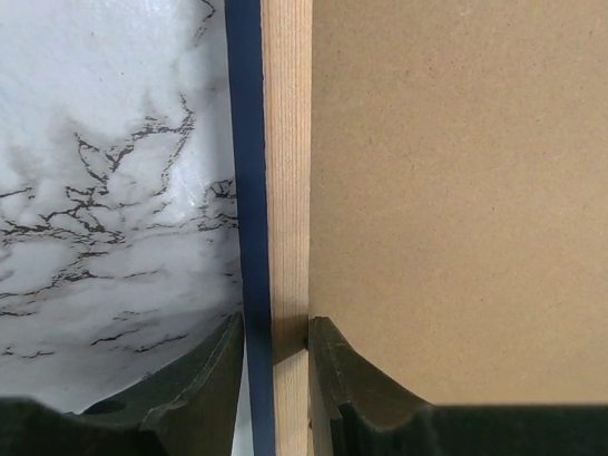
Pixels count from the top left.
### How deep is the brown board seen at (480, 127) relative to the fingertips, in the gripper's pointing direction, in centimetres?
Around 6.3 cm forward.

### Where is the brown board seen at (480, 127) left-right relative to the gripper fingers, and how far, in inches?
About 2.9 in to the right.

